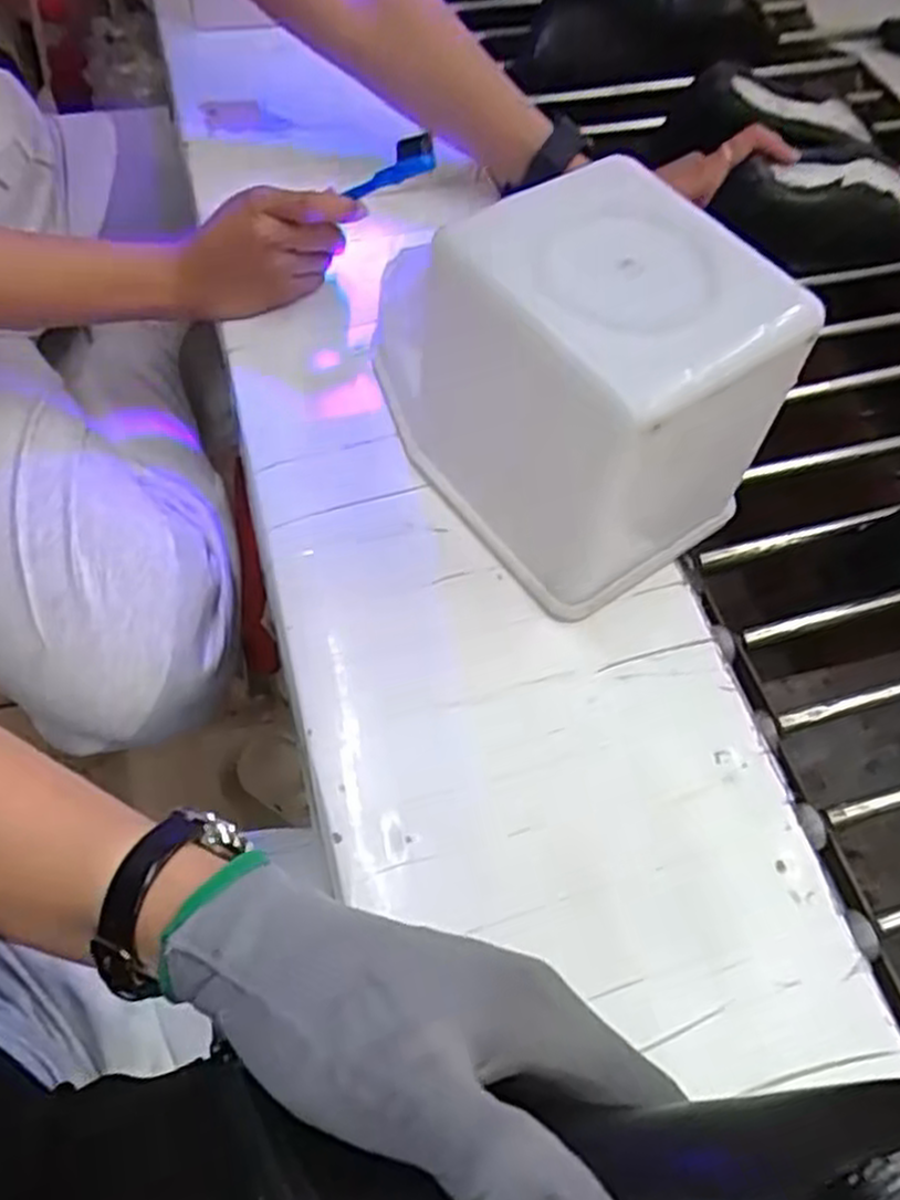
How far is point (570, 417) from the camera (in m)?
0.398
